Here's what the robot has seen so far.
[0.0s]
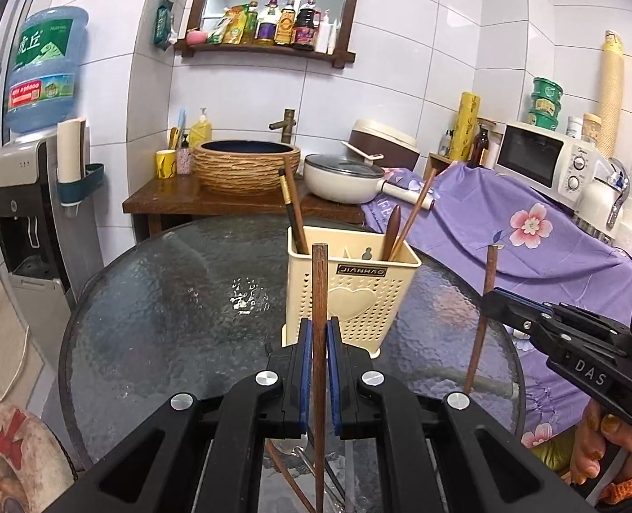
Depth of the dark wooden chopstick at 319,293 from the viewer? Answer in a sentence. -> Seen from the camera, the dark wooden chopstick at 319,293 lies at a depth of 0.109 m.
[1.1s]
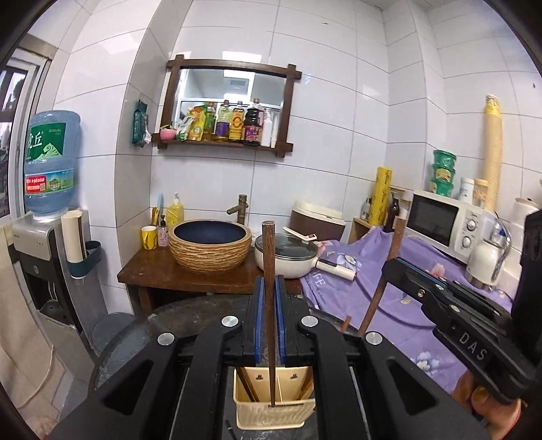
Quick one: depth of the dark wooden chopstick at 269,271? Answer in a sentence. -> Seen from the camera, the dark wooden chopstick at 269,271 lies at a depth of 0.113 m.
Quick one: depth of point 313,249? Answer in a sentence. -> Point 313,249 is at a depth of 0.901 m.
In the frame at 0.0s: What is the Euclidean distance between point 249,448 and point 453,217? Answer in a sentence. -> The segment joining point 249,448 and point 453,217 has a length of 0.960 m.
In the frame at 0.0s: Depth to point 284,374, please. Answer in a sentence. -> Measured from the camera, point 284,374 is 0.083 m away.
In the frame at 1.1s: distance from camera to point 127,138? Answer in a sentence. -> The range from the camera to point 127,138 is 0.661 m.
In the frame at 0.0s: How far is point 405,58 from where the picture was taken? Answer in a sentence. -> The estimated depth of point 405,58 from the camera is 1.012 m.
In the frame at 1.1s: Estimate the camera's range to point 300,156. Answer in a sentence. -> Point 300,156 has a depth from the camera of 1.145 m.
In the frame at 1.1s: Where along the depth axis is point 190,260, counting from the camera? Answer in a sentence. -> Point 190,260 has a depth from the camera of 0.764 m.
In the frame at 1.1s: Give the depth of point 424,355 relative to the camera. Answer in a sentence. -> Measured from the camera, point 424,355 is 0.492 m away.
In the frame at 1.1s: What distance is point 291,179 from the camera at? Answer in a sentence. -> The scene depth at point 291,179 is 1.175 m.
